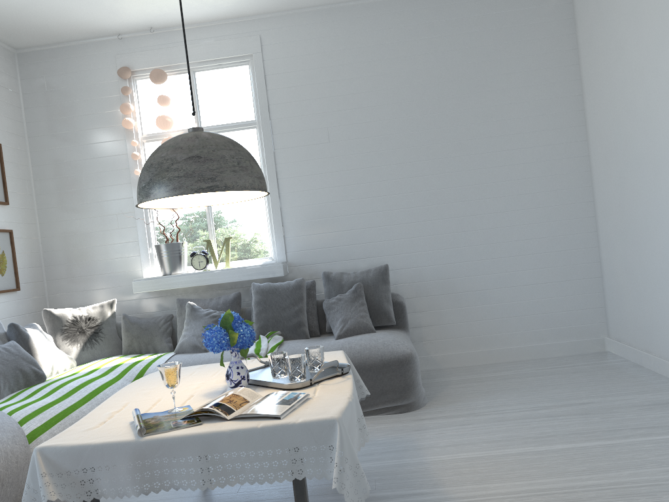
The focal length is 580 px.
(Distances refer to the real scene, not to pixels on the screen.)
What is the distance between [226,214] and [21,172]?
2062 millimetres

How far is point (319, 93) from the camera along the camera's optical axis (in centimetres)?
575

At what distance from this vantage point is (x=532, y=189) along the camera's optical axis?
223 inches

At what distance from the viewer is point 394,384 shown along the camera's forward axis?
440cm

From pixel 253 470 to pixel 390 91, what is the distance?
14.7 ft

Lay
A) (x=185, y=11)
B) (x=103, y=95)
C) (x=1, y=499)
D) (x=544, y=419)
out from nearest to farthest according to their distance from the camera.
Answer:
(x=1, y=499) < (x=544, y=419) < (x=185, y=11) < (x=103, y=95)

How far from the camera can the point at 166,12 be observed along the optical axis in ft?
17.9

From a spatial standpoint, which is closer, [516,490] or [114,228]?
[516,490]

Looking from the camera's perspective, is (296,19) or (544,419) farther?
(296,19)

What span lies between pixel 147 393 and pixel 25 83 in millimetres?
4566

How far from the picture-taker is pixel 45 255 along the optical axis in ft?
19.6

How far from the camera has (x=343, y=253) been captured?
19.0ft

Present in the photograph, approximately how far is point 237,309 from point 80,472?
11.0 ft

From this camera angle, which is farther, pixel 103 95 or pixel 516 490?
pixel 103 95

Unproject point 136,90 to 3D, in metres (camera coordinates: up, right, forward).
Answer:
(1.74, -2.02, 5.91)

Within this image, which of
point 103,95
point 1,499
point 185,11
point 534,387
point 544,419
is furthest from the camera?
point 103,95

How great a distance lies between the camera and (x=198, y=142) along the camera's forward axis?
245cm

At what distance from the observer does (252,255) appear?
5.91 meters

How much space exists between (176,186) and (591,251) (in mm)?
4550

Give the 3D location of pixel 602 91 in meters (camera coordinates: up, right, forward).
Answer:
(1.51, 2.38, 5.14)

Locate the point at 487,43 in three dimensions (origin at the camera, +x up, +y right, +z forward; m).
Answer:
(2.12, 1.49, 5.64)

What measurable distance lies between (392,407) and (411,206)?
7.03 feet

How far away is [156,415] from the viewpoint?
7.54 feet
